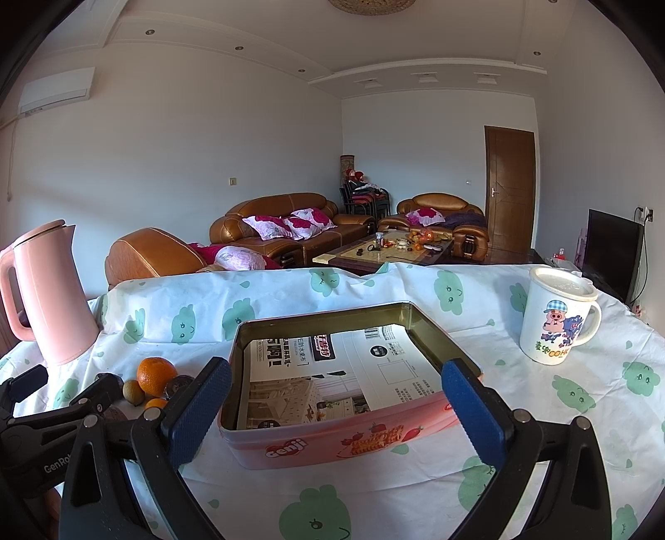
> Measured from the camera, is the spot at column 344, row 224 farther than the spot at column 246, row 225?
yes
> Estimate how far from the lens the spot at column 283, row 180 is. Report lengths in metres.
Depth: 3.28 m.
> In the actual world, the spot at column 526, row 156 is how far from the spot at column 415, row 311, in metres?
About 4.53 m apart.
> Note to self: check how much farther the spot at column 526, row 156 is from the camera than the spot at column 415, row 311. Report lengths in metres.
Estimated 2.60 m.
> Please compute the straight-line distance between the spot at column 344, row 224 and the spot at column 283, row 180. Report lengths in metres.
Best guess: 1.07 m.
